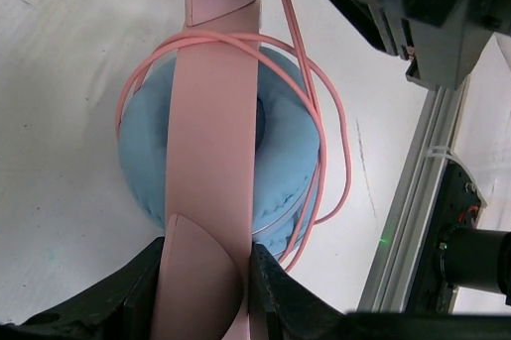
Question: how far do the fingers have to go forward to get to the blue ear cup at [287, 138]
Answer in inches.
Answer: 1.3 inches

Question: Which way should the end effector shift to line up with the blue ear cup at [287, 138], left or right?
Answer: Right

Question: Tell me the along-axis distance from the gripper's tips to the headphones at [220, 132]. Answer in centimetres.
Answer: 1.6 centimetres

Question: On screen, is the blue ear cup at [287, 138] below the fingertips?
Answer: No

